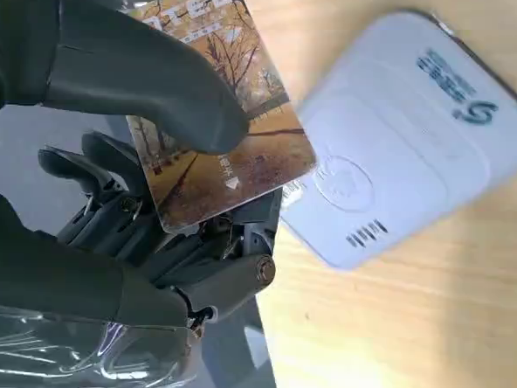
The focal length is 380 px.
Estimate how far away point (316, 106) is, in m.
0.193
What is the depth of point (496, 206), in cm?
19.7
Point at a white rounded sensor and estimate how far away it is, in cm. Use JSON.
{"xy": [411, 131], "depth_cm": 17.2}
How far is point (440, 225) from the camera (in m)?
0.216
